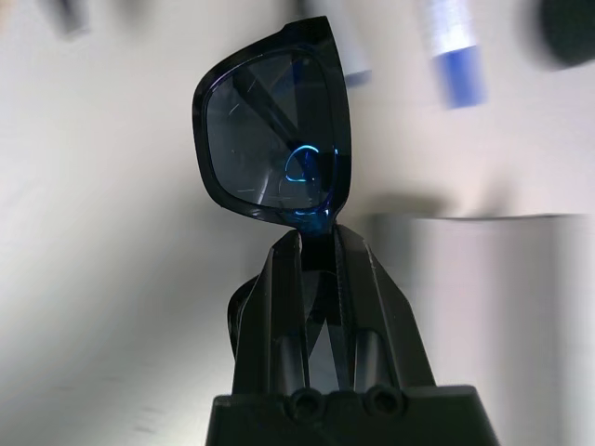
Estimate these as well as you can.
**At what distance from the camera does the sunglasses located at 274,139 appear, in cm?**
Approximately 12.5cm.

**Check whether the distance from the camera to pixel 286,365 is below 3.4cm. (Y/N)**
N

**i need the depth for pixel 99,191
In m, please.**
Roughly 0.153m.

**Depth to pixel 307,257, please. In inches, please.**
5.0in from the camera.

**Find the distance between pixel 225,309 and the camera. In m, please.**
Roughly 0.166m from the viewpoint.

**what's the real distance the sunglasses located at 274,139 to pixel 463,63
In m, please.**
~0.153m

